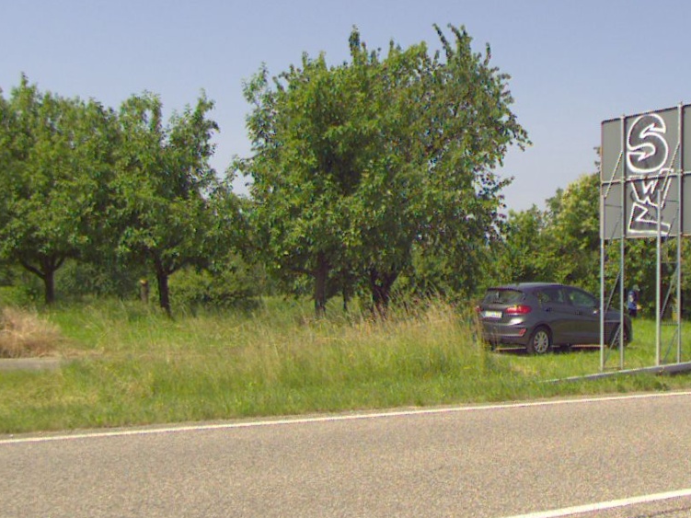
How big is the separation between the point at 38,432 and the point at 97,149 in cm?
1740

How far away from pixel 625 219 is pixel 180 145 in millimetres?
12770

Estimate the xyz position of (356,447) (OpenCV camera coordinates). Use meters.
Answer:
(0.10, 1.52, 7.57)

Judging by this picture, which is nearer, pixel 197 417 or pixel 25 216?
pixel 197 417

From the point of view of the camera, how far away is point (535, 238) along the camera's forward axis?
64024mm

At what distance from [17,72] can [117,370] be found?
2168 cm

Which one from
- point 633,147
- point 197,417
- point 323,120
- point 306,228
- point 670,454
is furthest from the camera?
point 323,120

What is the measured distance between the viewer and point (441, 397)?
34.7ft

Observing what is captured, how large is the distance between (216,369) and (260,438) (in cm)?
365

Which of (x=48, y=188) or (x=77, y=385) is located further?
(x=48, y=188)

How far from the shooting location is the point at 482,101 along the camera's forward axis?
28.2 metres

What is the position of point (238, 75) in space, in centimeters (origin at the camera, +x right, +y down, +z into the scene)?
(-261, -428, 2227)

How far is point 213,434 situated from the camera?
26.7 feet

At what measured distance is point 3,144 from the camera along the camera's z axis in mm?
30200

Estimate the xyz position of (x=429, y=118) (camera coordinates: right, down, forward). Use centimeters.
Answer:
(253, -405, 2731)

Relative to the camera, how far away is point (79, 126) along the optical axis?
97.3 feet

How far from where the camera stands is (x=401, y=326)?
552 inches

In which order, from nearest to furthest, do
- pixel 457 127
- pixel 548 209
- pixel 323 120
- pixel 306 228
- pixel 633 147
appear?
1. pixel 633 147
2. pixel 306 228
3. pixel 323 120
4. pixel 457 127
5. pixel 548 209

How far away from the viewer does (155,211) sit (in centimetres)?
2045

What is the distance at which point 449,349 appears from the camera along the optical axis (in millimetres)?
13877

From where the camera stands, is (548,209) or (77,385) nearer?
(77,385)

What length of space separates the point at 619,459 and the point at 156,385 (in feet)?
18.4

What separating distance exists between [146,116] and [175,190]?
2024mm
